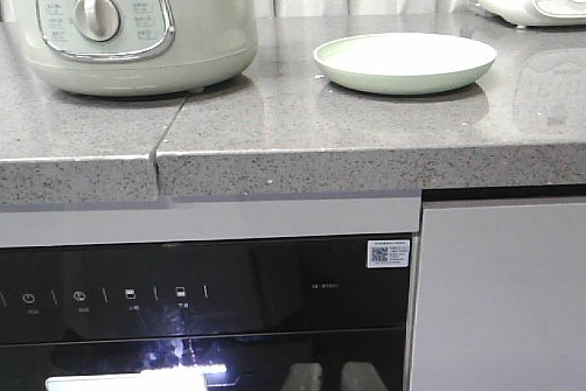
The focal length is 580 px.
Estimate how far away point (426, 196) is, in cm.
52.1
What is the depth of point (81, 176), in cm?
47.0
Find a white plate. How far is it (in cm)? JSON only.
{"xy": [384, 63], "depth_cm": 68.0}
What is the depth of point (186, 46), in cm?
55.1
